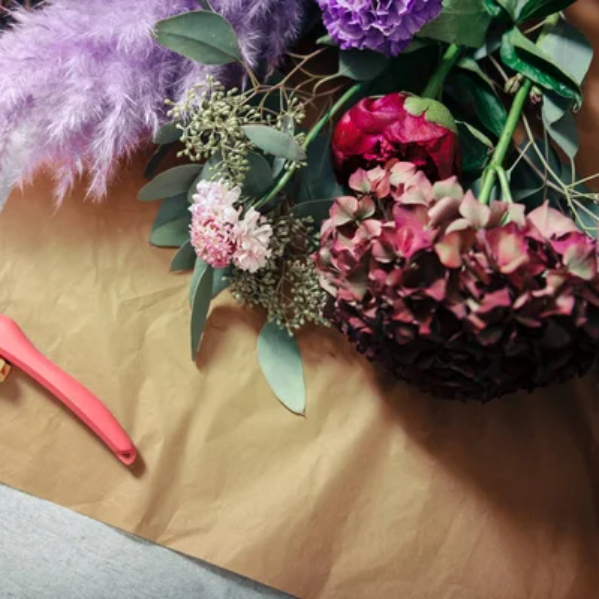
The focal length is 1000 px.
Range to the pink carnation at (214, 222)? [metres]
0.562 m
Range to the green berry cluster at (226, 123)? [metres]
0.562 m
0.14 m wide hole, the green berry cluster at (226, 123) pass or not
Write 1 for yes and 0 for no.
1
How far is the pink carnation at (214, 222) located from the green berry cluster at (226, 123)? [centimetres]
5.6 cm
